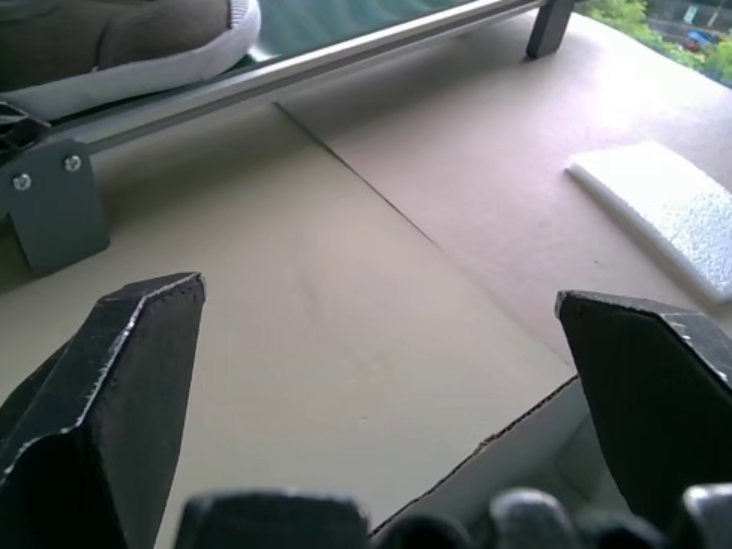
Query: What is the distance between the camera and the spot at pixel (x=644, y=219)? A rough figure will do. Spell it out.
Result: Thirty-eight centimetres.
Query: Could you estimate how far the spot at pixel (x=705, y=515) is from the camera? A rough figure will do. Spell it out.
Result: Five centimetres.
Query: What is the distance between the spot at pixel (x=359, y=228) and the spot at pixel (x=563, y=141), measured point to point? A rough figure will do. Spell it out.
Result: Twenty centimetres.
Query: I'd like to know the distance between the spot at pixel (x=152, y=246) and the spot at pixel (x=644, y=219). A rough figure will do. Spell it out.
Result: Thirty centimetres.
Query: the depth at the spot at pixel (x=152, y=246)? A rough figure will do. Spell it out.
Result: Thirty-one centimetres.
Query: Find the depth of the spot at pixel (x=96, y=69). A rough figure will do. Spell it out.
Result: Twenty-six centimetres.
Query: The spot at pixel (x=566, y=87) or the spot at pixel (x=359, y=228), which one's closer?
Result: The spot at pixel (x=359, y=228).
Query: Need depth of the spot at pixel (x=563, y=141) from the camera. A rough figure will do. Spell it out.
Result: Forty-five centimetres.
